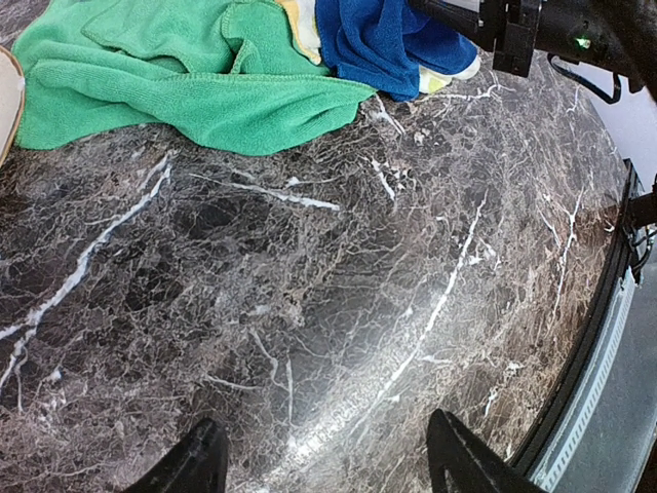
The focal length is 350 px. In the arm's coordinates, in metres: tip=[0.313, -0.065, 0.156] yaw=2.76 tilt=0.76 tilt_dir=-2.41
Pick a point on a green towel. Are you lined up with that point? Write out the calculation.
Green towel: pixel (213, 69)
Going straight down, the gripper lands at: (244, 379)
Gap right in the picture ≈ -0.041 m
Gap up in the picture ≈ 0.208 m
Picture right, in the arm's axes = (cos(yaw), sin(yaw)) = (cos(2.76), sin(2.76)) = (-0.928, 0.372)
Picture up, in the arm's axes = (-sin(yaw), cos(yaw)) = (-0.372, -0.928)
Move = gap right * picture right + gap up * picture up = -0.041 * (-0.928, 0.372) + 0.208 * (-0.372, -0.928) = (-0.039, -0.208) m
Goal = tip + move = (0.313, -0.065) + (-0.039, -0.208) = (0.274, -0.273) m
Length of the move = sqrt((-0.039)^2 + (-0.208)^2) = 0.212 m
Lined up (within 0.02 m)? 0.212 >= 0.02, so no
